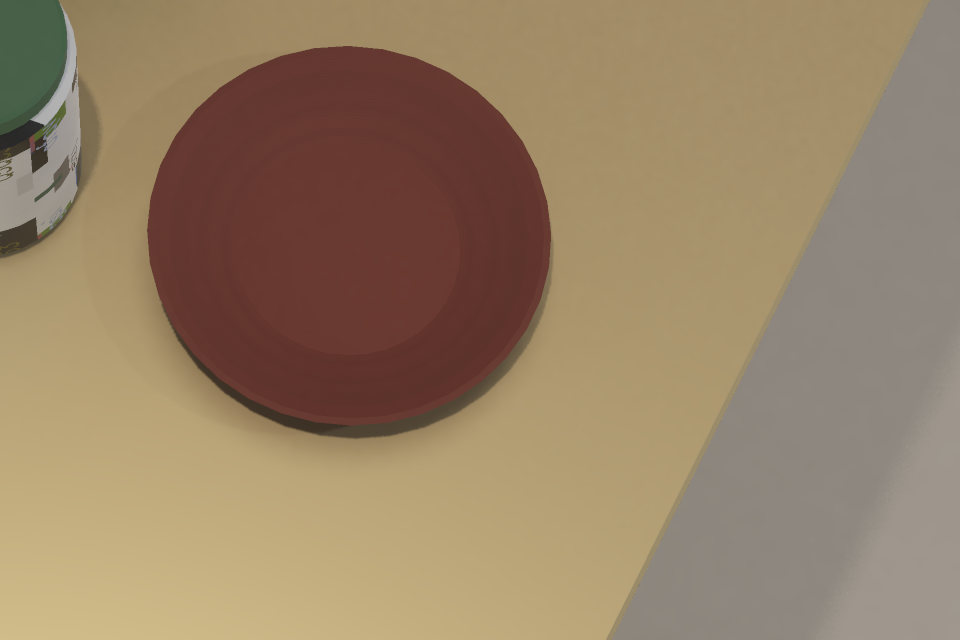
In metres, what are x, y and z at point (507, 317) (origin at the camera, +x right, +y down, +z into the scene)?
(0.011, -0.001, 1.537)

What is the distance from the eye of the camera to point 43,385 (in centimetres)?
153.1

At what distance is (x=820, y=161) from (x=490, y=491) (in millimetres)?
204

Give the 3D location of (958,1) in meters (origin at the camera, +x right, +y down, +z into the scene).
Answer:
(0.335, -0.223, 2.641)

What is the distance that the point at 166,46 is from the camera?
5.195 feet

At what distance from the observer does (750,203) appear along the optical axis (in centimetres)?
158.2

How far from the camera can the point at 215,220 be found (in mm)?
1551

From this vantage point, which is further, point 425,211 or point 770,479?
point 770,479

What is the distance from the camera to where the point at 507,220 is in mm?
1555

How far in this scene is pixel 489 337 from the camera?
1.534 meters

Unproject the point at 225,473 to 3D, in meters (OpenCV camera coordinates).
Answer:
(-0.103, 0.062, 1.525)

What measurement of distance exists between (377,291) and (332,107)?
0.266ft

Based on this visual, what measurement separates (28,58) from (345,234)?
0.611ft

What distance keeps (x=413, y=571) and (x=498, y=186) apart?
0.543 feet

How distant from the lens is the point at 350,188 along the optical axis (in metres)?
1.565

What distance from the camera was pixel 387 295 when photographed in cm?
155.1

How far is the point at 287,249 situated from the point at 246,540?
4.90 inches

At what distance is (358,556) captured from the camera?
1518 mm

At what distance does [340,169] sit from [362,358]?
0.084 meters
